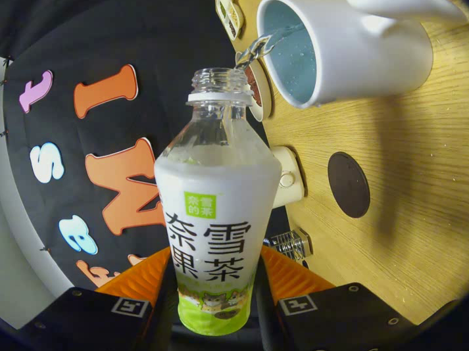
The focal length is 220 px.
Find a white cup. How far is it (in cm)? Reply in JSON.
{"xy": [343, 54], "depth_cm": 7.5}
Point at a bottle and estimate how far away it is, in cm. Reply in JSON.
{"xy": [217, 165], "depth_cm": 7.9}
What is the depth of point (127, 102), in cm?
68.5
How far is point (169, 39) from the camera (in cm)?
65.6
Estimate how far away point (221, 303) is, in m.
0.10
